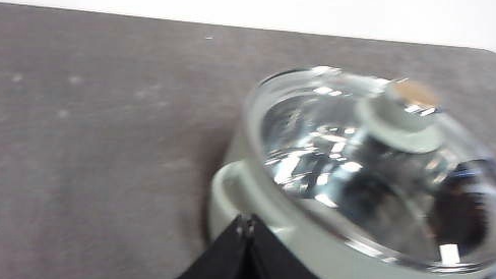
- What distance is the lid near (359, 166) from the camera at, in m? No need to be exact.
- ~0.49 meters
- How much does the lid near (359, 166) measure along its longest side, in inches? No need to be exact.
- ~9 inches
